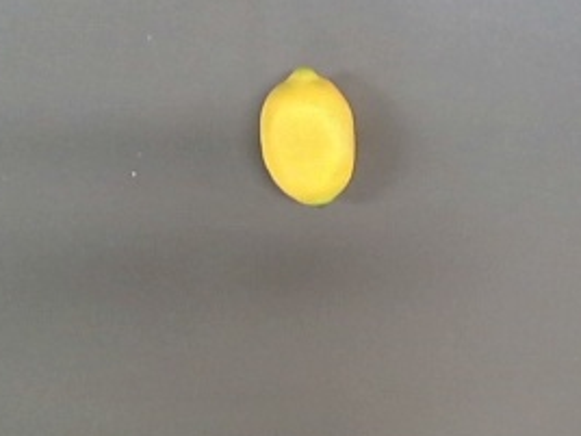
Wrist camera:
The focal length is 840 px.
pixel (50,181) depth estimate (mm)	634
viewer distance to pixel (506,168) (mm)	573
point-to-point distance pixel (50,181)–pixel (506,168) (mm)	325
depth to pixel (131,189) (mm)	625
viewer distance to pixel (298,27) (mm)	575
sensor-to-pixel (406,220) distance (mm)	595
